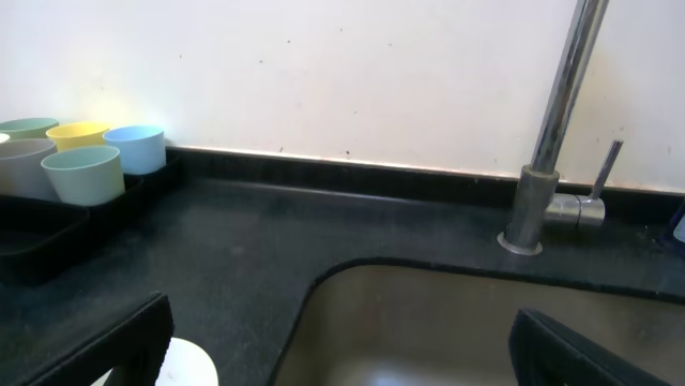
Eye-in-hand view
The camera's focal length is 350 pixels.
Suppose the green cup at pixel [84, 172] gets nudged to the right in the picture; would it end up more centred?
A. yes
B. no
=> A. yes
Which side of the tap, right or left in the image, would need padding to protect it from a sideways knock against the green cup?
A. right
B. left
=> B. left
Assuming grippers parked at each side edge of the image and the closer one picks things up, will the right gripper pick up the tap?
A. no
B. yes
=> B. yes
